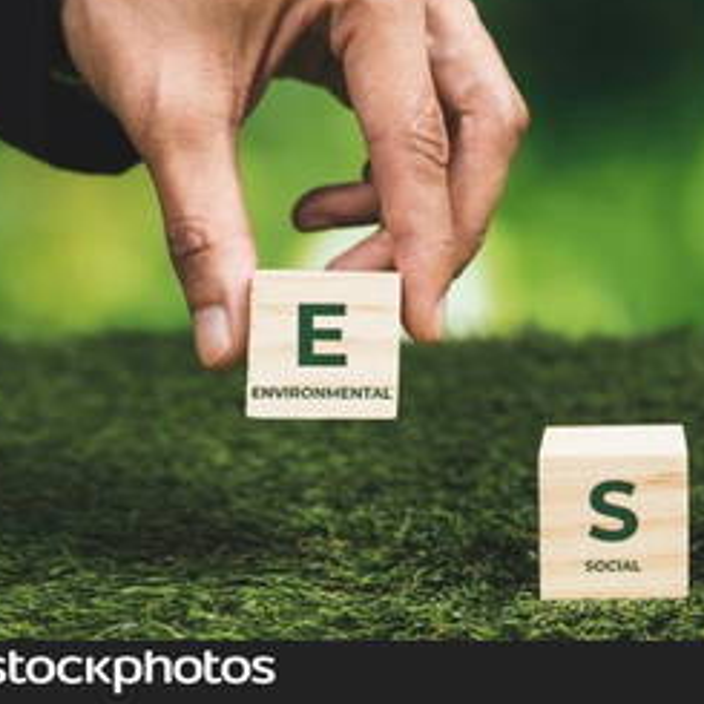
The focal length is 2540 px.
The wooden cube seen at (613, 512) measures 3.7 centimetres across.
